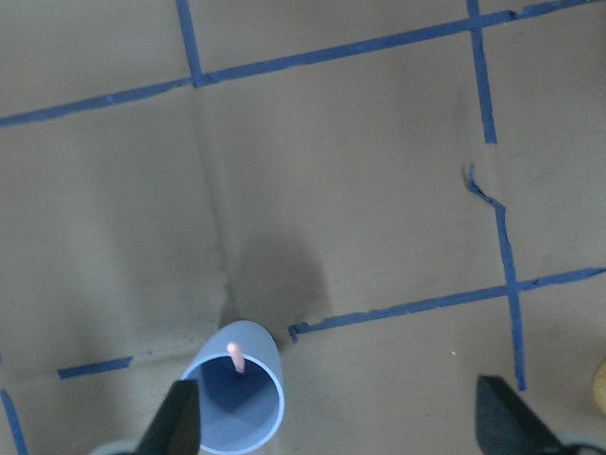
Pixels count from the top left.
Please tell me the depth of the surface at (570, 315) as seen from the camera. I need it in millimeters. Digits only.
431

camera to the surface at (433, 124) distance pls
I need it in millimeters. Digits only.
404

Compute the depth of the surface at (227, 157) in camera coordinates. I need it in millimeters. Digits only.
410

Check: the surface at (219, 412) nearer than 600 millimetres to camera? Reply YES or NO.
YES

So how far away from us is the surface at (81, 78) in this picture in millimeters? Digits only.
400

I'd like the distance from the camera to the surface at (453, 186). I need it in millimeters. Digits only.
413

